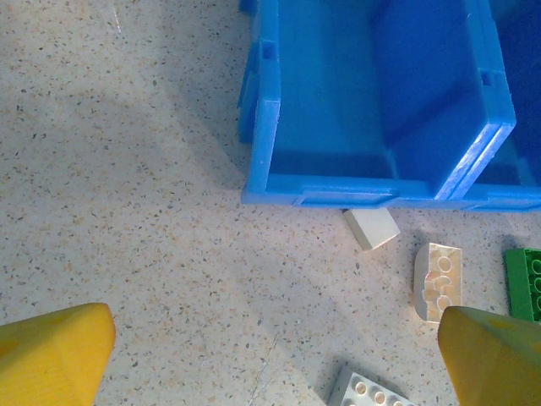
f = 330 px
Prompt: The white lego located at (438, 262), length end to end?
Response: 0.063m.

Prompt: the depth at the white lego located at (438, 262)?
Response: 0.274m.

